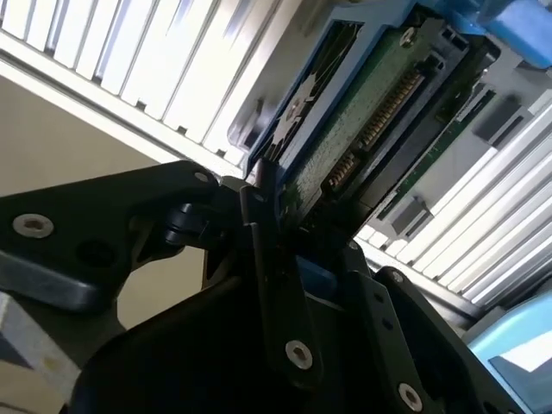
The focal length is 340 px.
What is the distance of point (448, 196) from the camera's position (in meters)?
0.329

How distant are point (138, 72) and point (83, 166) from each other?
0.117 m

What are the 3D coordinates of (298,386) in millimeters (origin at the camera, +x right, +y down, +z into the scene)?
(4, 33, 61)

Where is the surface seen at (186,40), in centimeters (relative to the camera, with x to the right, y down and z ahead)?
(-7.1, -13.3, 27.4)

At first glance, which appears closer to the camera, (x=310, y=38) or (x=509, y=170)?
(x=310, y=38)

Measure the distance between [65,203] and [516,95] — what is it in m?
0.320

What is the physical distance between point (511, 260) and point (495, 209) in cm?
7.2

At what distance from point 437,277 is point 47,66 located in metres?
0.438

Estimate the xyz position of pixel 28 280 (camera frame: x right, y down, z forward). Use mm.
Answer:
(-44, 14, 61)

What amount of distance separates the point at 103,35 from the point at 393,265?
351 millimetres

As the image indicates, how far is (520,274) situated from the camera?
372mm

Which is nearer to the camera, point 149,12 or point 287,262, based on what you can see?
point 287,262

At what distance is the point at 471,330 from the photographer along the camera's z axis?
1.269ft

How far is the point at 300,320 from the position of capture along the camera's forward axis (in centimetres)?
7.6

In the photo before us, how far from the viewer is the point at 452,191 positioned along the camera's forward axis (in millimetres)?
327

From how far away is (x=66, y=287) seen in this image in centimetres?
6.2

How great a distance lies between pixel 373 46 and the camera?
11.8 cm

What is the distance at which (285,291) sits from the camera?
0.082 metres

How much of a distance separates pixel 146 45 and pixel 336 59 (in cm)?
19.7

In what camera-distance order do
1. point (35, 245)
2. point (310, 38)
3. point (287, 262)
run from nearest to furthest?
point (35, 245)
point (287, 262)
point (310, 38)

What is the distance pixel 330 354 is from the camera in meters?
0.080

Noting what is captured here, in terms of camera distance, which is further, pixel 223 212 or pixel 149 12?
pixel 149 12

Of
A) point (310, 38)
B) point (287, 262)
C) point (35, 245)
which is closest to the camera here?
point (35, 245)
